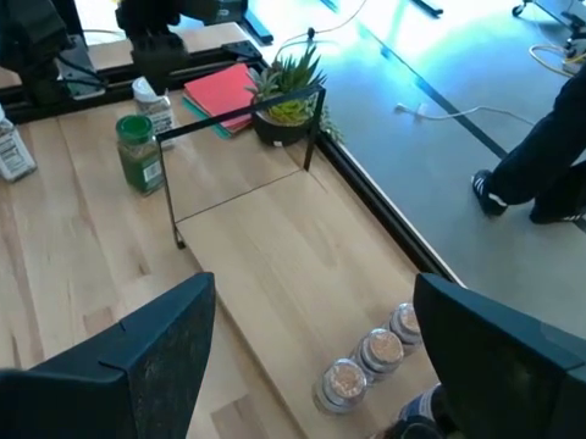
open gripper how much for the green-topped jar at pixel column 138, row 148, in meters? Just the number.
0.052

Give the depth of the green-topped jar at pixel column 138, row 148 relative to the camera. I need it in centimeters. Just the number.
48.4

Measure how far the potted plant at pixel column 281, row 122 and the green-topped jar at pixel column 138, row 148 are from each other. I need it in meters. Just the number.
0.214

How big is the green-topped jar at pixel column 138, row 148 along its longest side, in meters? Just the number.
0.107

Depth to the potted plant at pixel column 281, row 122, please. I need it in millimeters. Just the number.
591

